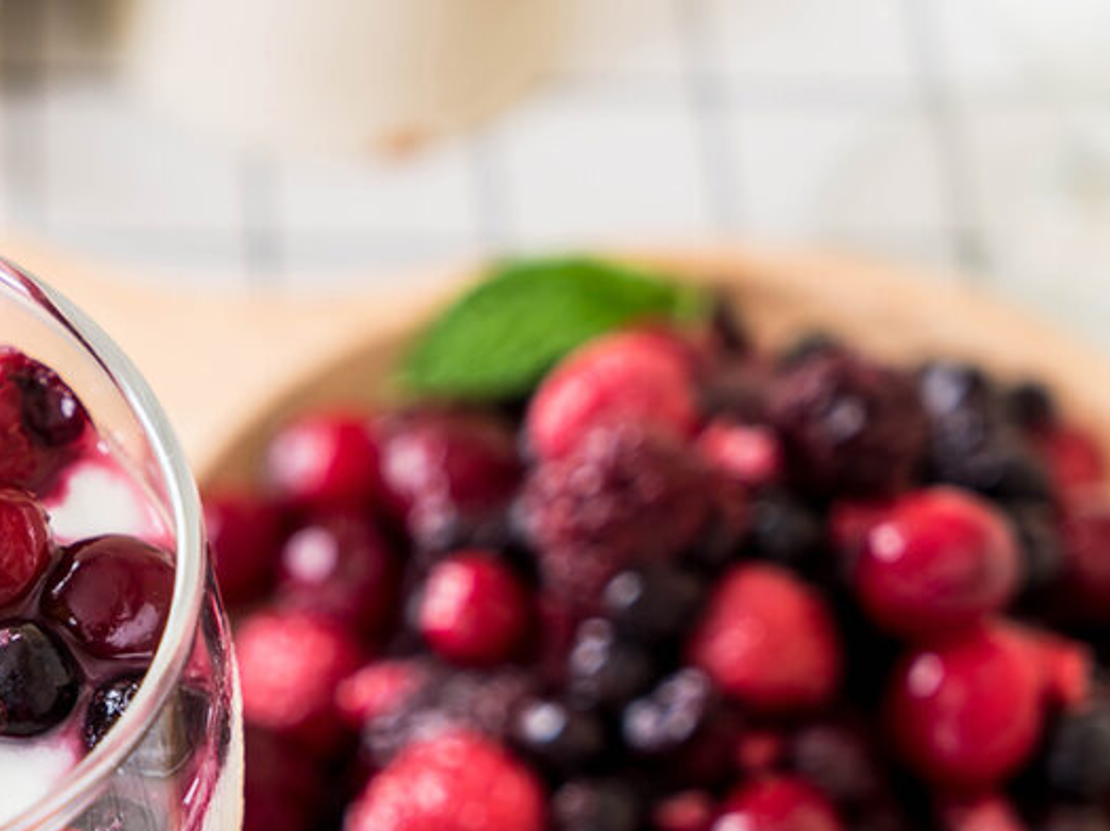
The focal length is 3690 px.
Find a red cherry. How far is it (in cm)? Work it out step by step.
Position in the image: (967, 707)
Edges: (918, 772), (1024, 637)
Size in the image = sqrt((1024 - 918)^2 + (772 - 637)^2) = 172 px
Real size ≈ 1.9 cm
Depth = focal length * real size / size in the image = 3690 * 1.9 / 172 = 40.8 cm
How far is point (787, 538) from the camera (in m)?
0.41
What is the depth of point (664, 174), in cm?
49.8
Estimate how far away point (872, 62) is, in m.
0.51
